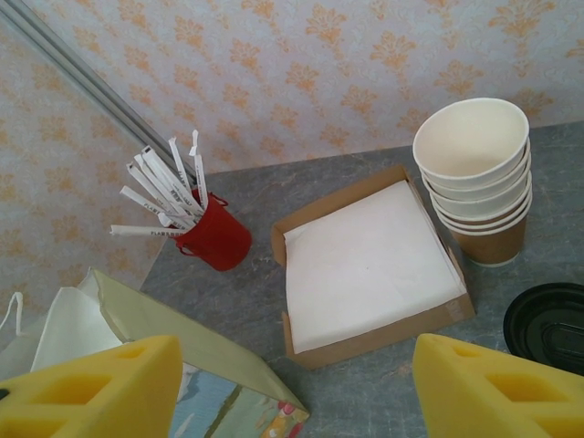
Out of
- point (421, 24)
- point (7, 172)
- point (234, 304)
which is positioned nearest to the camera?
point (421, 24)

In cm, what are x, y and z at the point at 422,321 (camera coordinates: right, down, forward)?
(13.2, 11.1, 37.2)

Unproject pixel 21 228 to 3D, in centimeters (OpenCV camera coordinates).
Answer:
(-48.2, 2.2, 62.1)

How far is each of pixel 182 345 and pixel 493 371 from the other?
268mm

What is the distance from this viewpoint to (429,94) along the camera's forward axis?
19.68 inches

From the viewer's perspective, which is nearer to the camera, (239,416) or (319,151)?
(239,416)

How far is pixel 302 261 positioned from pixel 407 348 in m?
0.179

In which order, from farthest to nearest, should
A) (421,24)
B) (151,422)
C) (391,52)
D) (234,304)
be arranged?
(234,304) → (391,52) → (421,24) → (151,422)

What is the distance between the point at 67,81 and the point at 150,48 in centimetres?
21.3

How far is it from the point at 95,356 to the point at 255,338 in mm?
452

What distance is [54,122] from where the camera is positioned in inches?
26.26

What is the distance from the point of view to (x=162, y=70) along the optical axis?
637 millimetres

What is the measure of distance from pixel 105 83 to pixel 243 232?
429 mm

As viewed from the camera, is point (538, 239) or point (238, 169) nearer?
point (538, 239)

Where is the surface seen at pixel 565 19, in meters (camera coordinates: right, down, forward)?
(0.286, -0.208, 0.375)

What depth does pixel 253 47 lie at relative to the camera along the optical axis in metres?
0.534

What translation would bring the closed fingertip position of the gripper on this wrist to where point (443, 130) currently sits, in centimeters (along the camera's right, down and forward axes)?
(13.6, -11.5, 23.4)

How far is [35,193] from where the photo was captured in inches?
25.14

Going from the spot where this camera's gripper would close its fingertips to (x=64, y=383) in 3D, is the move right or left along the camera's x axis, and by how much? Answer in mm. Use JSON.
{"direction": "left", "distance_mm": 46}

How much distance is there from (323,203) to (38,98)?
0.561m

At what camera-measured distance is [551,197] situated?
0.414m

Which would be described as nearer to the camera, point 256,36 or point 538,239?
point 538,239

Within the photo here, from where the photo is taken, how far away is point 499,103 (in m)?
0.295

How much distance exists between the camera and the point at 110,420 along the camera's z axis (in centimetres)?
6.1

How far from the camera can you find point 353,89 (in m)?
0.536

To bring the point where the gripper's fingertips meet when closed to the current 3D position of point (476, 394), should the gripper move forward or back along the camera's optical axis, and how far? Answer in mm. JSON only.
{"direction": "back", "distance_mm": 31}

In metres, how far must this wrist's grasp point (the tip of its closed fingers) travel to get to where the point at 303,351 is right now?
0.325
